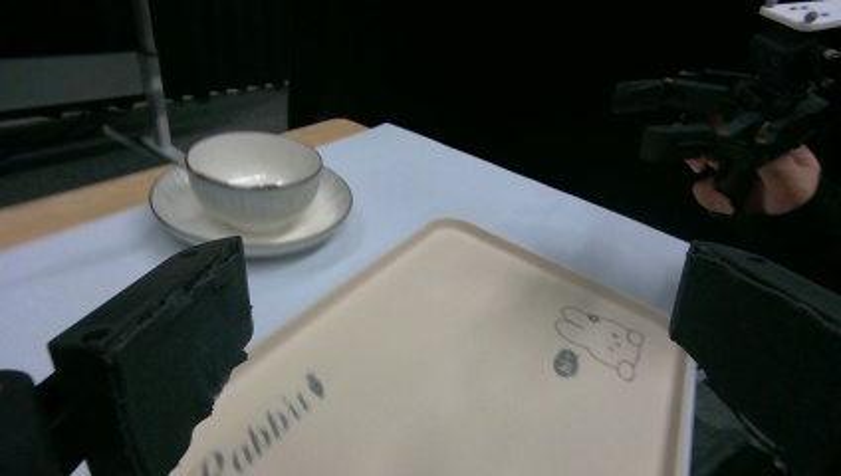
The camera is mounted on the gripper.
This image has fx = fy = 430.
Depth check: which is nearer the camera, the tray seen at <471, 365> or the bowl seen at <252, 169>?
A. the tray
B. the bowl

A

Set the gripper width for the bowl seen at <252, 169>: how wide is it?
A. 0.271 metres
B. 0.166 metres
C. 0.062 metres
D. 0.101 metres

D

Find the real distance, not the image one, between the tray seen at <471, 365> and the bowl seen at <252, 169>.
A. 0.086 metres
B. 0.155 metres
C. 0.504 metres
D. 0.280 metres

D

